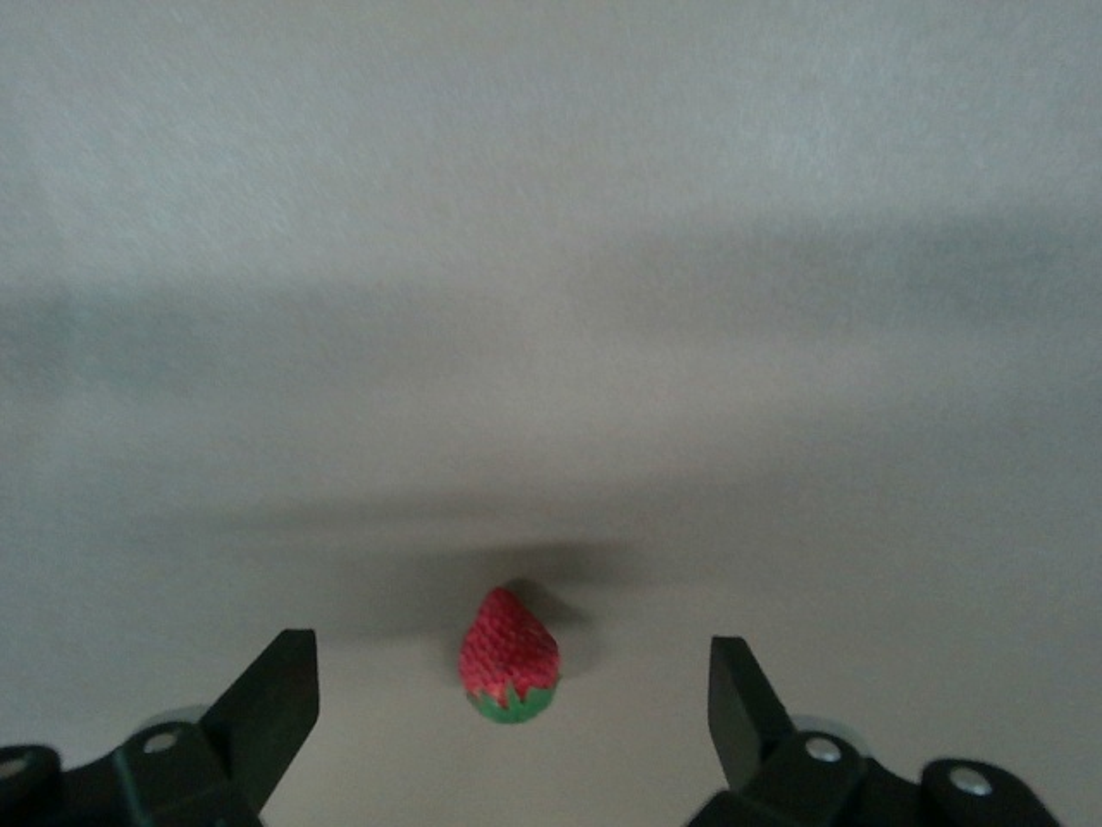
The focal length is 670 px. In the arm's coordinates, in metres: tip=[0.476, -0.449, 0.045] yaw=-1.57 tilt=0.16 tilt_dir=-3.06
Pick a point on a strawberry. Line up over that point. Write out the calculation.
Strawberry: pixel (507, 655)
Where the gripper would land: (521, 574)
Gap right in the image ≈ -0.004 m
Gap up in the image ≈ -0.017 m
Image right, in the arm's axes = (cos(yaw), sin(yaw)) = (cos(-1.57), sin(-1.57)) = (0.001, -1.000)
Image up, in the arm's axes = (-sin(yaw), cos(yaw)) = (1.000, 0.001)
Move = gap right × image right + gap up × image up = -0.004 × (0.001, -1.000) + (-0.017) × (1.000, 0.001) = (-0.017, 0.004) m
Target = tip + move = (0.476, -0.449) + (-0.017, 0.004) = (0.459, -0.445) m
Length of the move = √((-0.017)² + 0.004²) = 0.017 m
Lined up before moving (within 0.02 m)? 0.017 < 0.02, so yes
